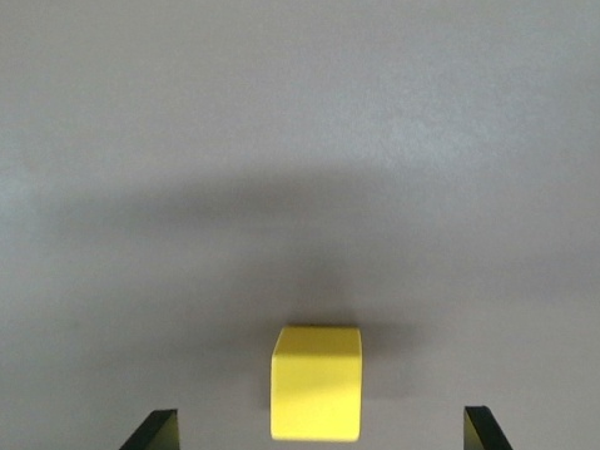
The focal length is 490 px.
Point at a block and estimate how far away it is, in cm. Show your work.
Pixel: (316, 382)
Opposite edges: (316, 326), (316, 440)
Apparent size = 440 - 326 = 114 px
True size ≈ 6.6 cm
Depth = focal length * true size / apparent size = 490 * 6.6 / 114 = 28.4 cm
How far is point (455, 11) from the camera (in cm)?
27.7
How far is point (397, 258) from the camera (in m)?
0.299
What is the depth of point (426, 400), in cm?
31.3
